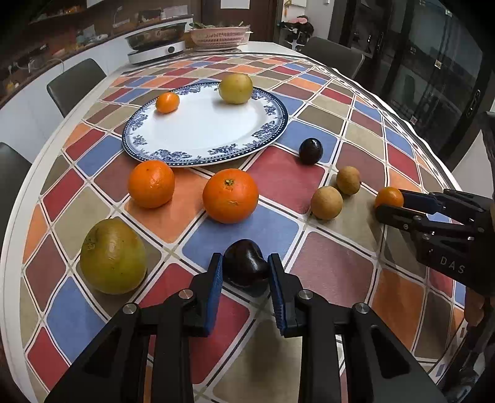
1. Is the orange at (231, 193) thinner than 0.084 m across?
yes
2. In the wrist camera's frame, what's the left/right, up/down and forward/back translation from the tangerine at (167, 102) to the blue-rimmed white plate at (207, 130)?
right by 0.063 m / down by 0.056 m / back by 0.012 m
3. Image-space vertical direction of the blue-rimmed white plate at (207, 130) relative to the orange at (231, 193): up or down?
up
